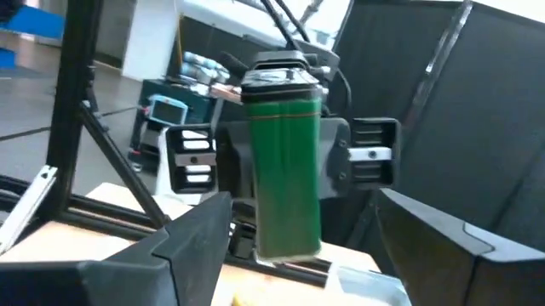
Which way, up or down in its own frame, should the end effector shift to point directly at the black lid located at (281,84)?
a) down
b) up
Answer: b
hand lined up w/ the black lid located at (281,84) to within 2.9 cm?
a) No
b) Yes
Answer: a
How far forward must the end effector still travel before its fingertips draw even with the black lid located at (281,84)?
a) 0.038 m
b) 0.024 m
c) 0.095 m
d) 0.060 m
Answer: a
